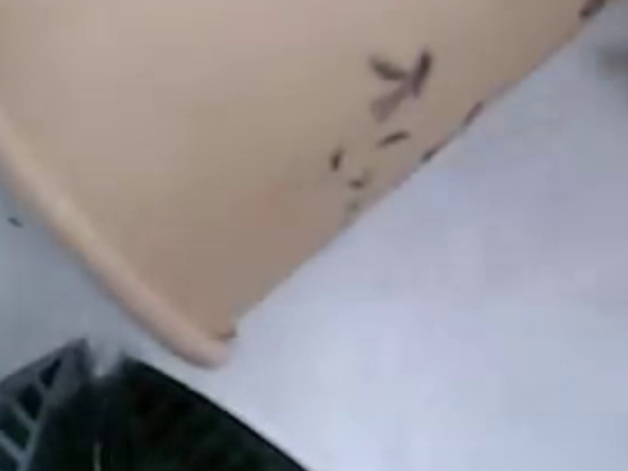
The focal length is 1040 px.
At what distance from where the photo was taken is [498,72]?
0.092 meters

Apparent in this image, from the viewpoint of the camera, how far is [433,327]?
0.421 ft

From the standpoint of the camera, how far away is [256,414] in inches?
5.12

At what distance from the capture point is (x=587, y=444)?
12.7cm

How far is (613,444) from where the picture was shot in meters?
0.127

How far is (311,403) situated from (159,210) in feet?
0.178

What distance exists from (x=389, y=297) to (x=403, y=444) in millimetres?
17

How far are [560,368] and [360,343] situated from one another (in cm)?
2.2

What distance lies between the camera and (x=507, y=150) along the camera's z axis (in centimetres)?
12.7

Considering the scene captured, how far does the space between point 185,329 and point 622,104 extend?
66 millimetres

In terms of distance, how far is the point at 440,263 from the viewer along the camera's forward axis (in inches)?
5.04

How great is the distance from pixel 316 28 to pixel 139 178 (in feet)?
0.058

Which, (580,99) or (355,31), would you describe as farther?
(580,99)

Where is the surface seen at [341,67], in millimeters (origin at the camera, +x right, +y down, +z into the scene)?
(2, -13, 82)

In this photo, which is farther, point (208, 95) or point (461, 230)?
point (461, 230)

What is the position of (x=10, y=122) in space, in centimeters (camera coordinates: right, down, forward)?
(-2.2, -0.8, 7.4)

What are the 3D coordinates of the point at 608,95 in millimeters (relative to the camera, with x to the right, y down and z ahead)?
(33, -16, 126)

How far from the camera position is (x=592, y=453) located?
12.7cm

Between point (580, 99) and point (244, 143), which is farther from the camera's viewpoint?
point (580, 99)

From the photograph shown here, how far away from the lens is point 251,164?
8.3cm
